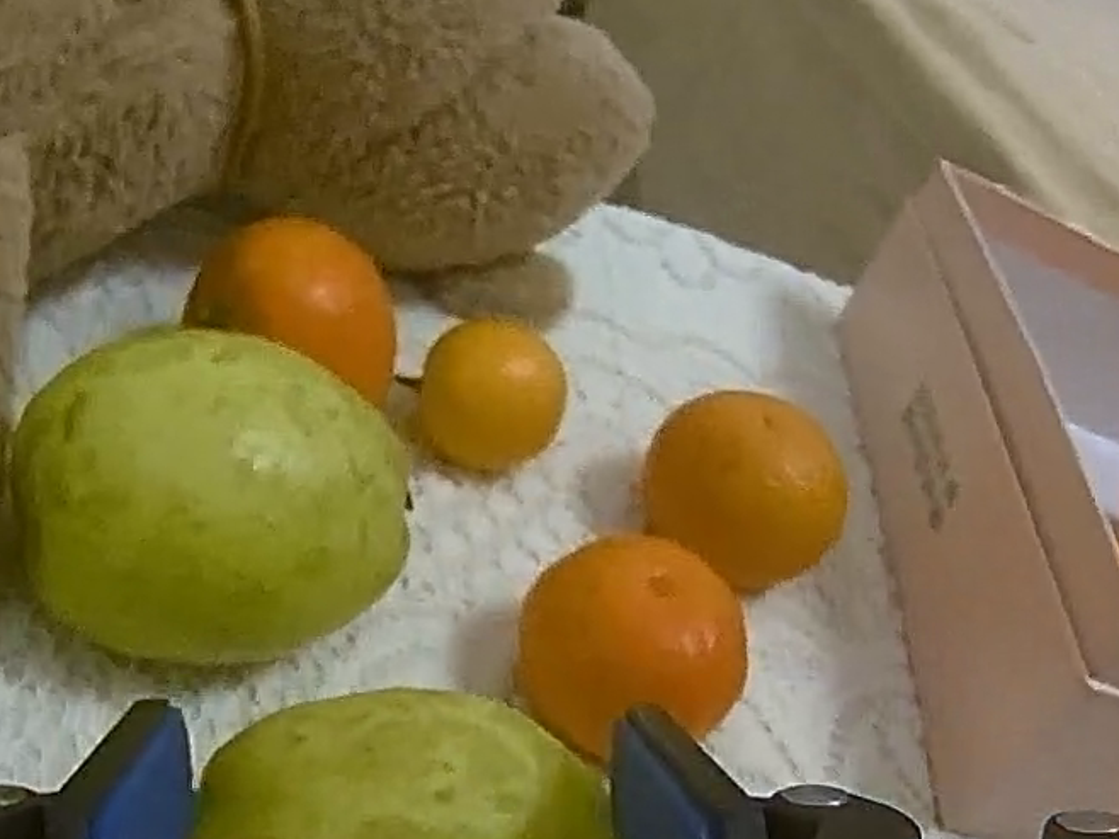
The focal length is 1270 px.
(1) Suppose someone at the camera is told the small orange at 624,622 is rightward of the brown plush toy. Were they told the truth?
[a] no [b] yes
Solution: b
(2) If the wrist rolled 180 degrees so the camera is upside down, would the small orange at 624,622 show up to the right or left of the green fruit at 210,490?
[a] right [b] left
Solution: b
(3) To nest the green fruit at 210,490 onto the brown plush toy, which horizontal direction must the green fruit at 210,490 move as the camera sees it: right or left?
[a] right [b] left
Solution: b
